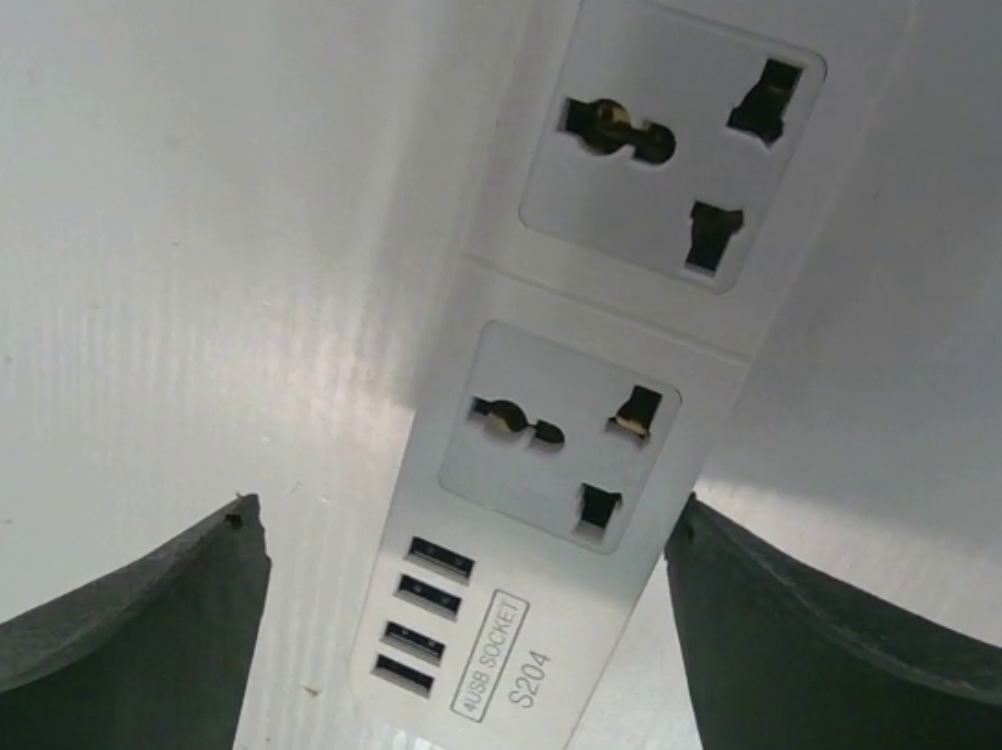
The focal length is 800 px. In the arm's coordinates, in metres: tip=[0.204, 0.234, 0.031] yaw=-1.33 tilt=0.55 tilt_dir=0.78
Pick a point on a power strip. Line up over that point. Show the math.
Power strip: pixel (638, 236)
Spot straight below the gripper: (467, 511)
Gap right in the picture ≈ 0.029 m
Gap up in the picture ≈ 0.054 m
Picture right, in the arm's axes = (cos(yaw), sin(yaw)) = (cos(-1.33), sin(-1.33)) = (0.238, -0.971)
Picture up, in the arm's axes = (-sin(yaw), cos(yaw)) = (0.971, 0.238)
Move = gap right × picture right + gap up × picture up = 0.029 × (0.238, -0.971) + 0.054 × (0.971, 0.238) = (0.059, -0.015) m
Target = tip + move = (0.204, 0.234) + (0.059, -0.015) = (0.263, 0.219) m
Distance to move = √(0.059² + (-0.015)²) = 0.061 m
Lined up before moving (within 0.02 m)? 0.061 ≥ 0.02, so no
